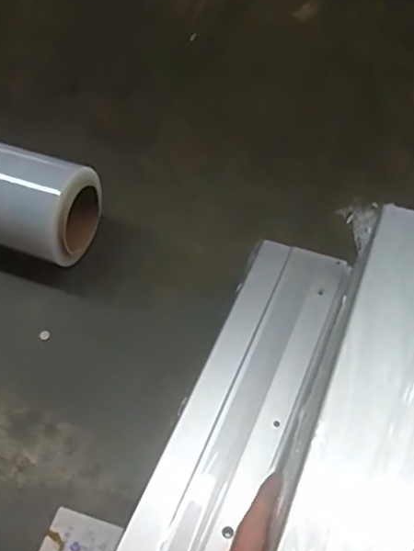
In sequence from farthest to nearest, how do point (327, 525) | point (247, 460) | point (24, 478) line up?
1. point (24, 478)
2. point (247, 460)
3. point (327, 525)

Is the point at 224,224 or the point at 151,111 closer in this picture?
the point at 224,224

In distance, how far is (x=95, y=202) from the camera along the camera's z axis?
2.304ft

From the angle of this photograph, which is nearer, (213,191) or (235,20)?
(213,191)

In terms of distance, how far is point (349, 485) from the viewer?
0.36 metres

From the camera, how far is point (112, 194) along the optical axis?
0.81 meters

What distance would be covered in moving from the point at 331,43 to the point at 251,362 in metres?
0.60

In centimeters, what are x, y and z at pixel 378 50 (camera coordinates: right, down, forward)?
(25.4, -33.2, 94.6)

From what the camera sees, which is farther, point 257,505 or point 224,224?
point 224,224

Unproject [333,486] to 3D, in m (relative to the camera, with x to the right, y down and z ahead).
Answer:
(0.077, 0.128, 0.359)

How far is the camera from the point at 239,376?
52.5 cm

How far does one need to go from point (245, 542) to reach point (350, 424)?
0.10m

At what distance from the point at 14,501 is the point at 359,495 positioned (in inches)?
13.37

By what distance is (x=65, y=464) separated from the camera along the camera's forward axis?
22.20 inches

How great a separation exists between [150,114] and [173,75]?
6.1cm

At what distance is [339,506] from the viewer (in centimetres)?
35.2

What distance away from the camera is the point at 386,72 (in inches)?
36.09

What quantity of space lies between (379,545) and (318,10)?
0.86 m

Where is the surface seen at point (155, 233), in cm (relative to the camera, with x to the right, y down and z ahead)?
(-6.6, -5.2, 77.6)

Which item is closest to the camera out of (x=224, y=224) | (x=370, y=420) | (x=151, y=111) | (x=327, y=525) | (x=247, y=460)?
(x=327, y=525)

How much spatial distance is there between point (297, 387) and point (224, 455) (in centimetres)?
8.7

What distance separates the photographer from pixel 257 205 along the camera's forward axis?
771 millimetres

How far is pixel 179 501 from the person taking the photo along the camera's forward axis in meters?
0.46
